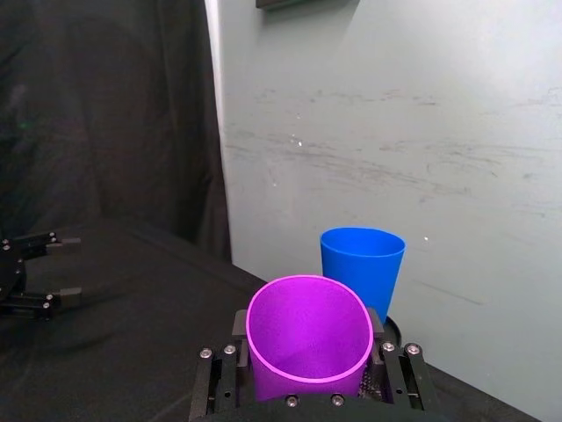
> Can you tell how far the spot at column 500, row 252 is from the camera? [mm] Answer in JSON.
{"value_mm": 546}
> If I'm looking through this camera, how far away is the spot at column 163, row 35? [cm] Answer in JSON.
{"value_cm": 82.2}
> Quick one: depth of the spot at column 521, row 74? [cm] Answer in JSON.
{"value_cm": 48.0}
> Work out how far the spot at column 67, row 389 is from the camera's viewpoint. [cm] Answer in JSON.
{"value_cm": 34.2}
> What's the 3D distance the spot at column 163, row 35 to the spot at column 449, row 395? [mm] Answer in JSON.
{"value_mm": 893}
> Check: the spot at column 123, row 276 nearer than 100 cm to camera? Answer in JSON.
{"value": true}
